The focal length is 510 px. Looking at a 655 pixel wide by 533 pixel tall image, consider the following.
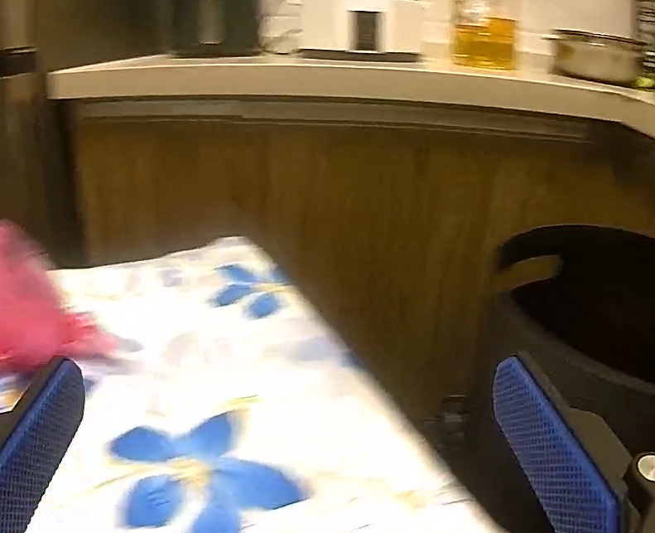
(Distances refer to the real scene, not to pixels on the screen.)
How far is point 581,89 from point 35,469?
0.847m

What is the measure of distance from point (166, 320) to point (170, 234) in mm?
536

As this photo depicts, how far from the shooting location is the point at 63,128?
2.688ft

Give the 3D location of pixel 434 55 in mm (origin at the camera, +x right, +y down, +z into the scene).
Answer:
(270, -513, 1166)

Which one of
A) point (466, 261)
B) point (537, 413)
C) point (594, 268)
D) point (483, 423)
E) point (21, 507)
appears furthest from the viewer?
point (466, 261)

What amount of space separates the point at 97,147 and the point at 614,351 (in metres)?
0.842

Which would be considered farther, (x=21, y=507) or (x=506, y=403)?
(x=506, y=403)

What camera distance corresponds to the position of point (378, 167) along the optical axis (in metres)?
0.815

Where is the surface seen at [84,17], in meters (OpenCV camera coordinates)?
(-0.471, -0.481, 0.834)

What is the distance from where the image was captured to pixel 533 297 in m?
0.388

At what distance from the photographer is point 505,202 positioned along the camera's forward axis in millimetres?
825

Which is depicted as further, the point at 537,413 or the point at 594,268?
the point at 594,268

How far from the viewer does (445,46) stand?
121.3 cm

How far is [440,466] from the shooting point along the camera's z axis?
26.8 centimetres

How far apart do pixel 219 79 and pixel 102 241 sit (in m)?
0.396

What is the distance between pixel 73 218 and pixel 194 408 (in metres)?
0.741

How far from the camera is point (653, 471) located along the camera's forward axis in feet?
0.224

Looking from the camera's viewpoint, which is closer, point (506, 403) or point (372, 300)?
point (506, 403)

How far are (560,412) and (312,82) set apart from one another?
0.734 metres

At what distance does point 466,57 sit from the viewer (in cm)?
103.9

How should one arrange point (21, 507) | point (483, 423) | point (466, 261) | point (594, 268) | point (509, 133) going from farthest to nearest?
1. point (466, 261)
2. point (509, 133)
3. point (594, 268)
4. point (483, 423)
5. point (21, 507)

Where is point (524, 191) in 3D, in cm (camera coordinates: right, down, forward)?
(33.5, -12.0, 81.5)

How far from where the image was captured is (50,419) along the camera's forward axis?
0.291ft
